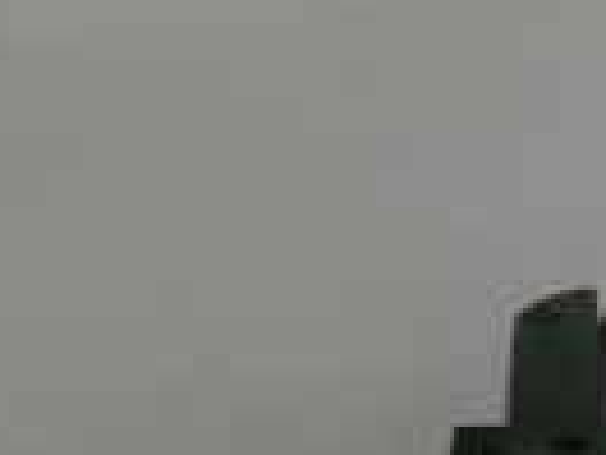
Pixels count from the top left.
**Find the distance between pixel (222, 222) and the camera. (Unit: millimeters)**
221 mm

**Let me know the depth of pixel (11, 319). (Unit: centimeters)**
20.9 cm

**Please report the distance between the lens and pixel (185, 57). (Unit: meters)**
0.274 m

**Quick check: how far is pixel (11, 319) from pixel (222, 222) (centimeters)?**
4.4 cm

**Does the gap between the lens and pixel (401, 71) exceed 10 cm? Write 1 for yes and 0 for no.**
1

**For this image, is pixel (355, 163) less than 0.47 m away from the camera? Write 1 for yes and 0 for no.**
1

